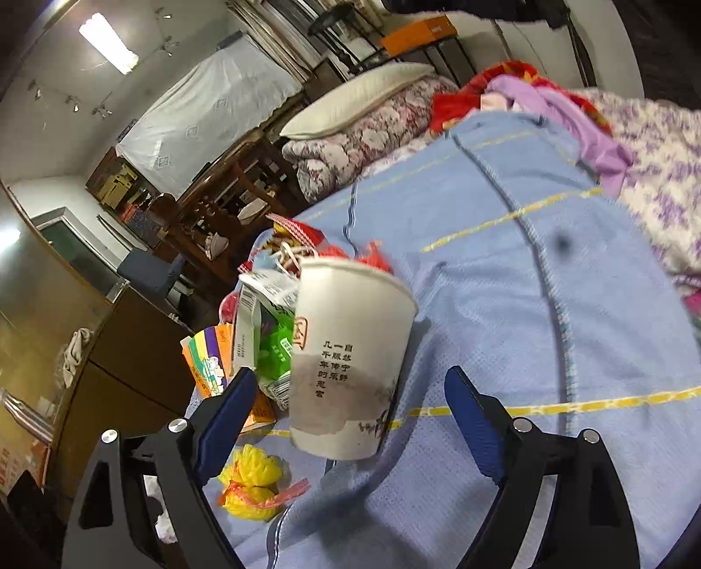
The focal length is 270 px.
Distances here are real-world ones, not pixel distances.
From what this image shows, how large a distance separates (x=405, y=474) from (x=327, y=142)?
991 mm

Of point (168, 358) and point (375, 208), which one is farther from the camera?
point (168, 358)

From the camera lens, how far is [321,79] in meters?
2.059

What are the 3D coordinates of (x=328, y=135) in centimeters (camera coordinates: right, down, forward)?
(-8.6, -59.5, 85.7)

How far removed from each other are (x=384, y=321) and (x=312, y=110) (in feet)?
3.792

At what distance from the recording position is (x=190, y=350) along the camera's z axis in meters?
0.220

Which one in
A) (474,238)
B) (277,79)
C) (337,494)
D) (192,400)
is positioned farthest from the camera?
(277,79)

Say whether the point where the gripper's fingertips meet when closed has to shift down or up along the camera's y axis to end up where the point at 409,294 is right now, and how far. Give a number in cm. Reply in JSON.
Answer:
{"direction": "up", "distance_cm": 3.8}

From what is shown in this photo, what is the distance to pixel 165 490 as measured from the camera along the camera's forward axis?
4.1cm

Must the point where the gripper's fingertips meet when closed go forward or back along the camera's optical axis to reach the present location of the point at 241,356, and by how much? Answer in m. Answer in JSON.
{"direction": "forward", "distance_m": 0.046}

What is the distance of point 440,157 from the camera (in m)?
0.293

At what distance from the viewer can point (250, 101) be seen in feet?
7.468

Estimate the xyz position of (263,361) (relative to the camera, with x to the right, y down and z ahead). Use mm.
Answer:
(-69, 49, 198)

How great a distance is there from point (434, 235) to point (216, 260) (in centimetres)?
107.7

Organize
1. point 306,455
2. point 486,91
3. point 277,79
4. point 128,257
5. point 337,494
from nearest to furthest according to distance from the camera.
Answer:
point 337,494
point 306,455
point 486,91
point 128,257
point 277,79

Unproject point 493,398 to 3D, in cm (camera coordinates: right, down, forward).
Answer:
(5.0, 3.6, 8.1)

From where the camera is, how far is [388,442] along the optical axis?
0.426ft

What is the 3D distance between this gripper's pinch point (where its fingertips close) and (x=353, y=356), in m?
0.022

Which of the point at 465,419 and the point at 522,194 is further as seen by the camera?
the point at 522,194

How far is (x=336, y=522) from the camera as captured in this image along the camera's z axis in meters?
0.116

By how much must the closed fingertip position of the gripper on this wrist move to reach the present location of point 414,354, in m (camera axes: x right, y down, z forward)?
(0.035, -0.004, 0.020)

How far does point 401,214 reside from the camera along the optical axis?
26.2 centimetres

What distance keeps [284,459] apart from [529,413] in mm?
163

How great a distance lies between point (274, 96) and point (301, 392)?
11.029 ft

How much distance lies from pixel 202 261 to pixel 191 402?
947 mm

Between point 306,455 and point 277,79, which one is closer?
point 306,455

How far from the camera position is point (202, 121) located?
2.140 m
